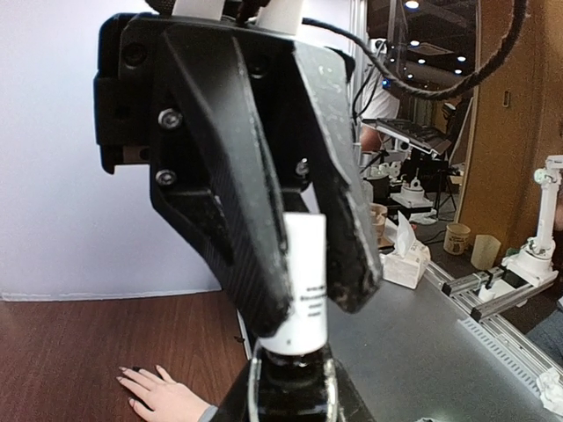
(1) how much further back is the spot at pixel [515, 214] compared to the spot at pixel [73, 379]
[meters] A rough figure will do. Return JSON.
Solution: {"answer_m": 1.62}
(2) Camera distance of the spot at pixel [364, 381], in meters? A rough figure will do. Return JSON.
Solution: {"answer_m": 0.44}
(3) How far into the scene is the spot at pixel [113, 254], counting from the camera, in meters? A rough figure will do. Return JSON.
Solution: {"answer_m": 0.62}
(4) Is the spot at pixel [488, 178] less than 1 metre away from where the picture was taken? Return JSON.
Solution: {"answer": false}
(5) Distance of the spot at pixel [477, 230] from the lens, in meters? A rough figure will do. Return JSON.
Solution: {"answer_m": 2.42}
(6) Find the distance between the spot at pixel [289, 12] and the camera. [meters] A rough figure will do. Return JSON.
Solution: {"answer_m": 0.09}
